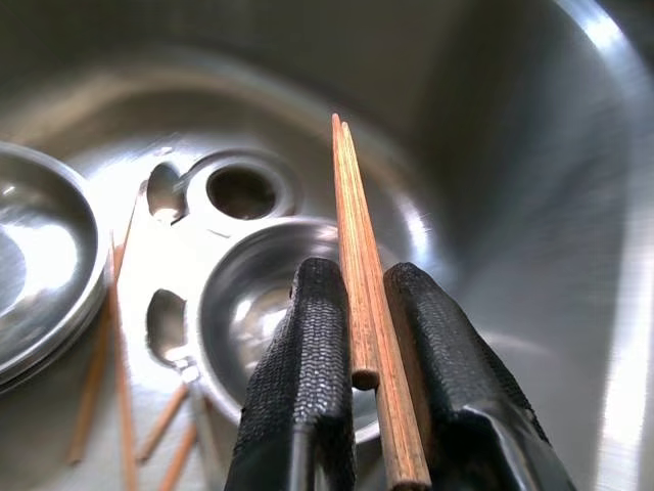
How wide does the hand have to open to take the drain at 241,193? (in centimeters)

~6.7 centimeters

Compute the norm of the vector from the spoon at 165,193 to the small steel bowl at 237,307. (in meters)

~0.138 meters

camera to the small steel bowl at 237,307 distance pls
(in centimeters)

~29.4 centimeters

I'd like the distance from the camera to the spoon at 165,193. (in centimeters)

~36.3 centimeters

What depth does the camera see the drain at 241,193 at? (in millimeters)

~387 millimeters

